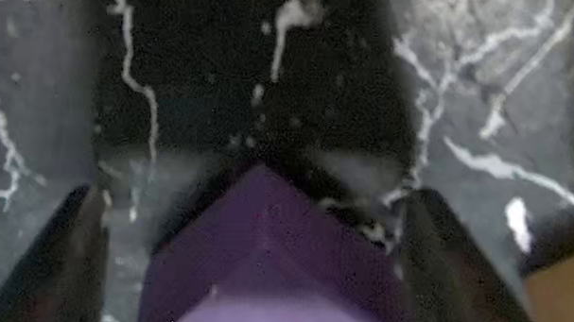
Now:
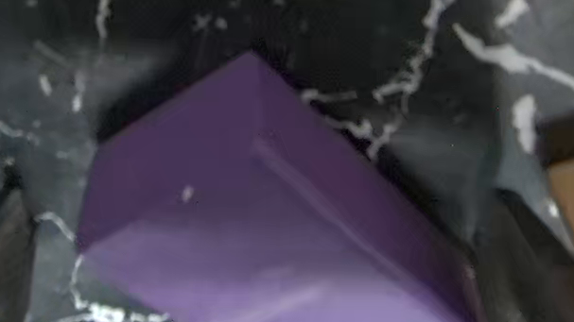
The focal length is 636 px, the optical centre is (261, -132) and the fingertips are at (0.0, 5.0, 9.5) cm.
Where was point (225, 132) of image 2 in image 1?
[255, 236]
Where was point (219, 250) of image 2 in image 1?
out of view
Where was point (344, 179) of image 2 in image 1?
[362, 279]
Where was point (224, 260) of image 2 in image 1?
out of view
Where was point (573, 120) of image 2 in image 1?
[560, 220]
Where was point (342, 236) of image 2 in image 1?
out of view
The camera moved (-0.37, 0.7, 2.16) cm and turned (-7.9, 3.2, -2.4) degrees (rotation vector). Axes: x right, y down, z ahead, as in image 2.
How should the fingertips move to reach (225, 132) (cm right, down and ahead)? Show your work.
Match in image 1: (255, 236)
Lens distortion: small
Without the rotation = (255, 236) rotated by (7.9, -3.2, 2.4) degrees = (208, 127)
Parallax in x = 208 - 225 = -17 px
Pixels from centre = 208 - 261 = -53 px
Depth = (focal length * move right - pixels from centre * move ahead) / parallax = (636 * (-0.37) - (-53) * 2.16) / (-17) = (-235.32 - (-114.48)) / (-17) = -120.84 / (-17) = 7.1 cm
Right of the camera ~ -0.4 cm
Down from the camera ~ 2.8 cm
From the fingertips = (right, down, depth) - fingertips = (-0.4, 2.8, 7.1) - (0.0, 5.0, 9.5) = (-0.4, -2.2, -2.4) cm
Is that point where the fingertips would close? no
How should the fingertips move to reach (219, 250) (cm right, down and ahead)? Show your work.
Match in image 1: out of view, so can't triangulate
Depth by eye ~ 7.8 cm
Right of the camera ~ -0.5 cm
Down from the camera ~ 4.4 cm
From the fingertips = (right, down, depth) - fingertips = (-0.5, 4.4, 7.8) - (0.0, 5.0, 9.5) = (-0.5, -0.6, -1.7) cm
Is that point where the fingertips would close? maybe
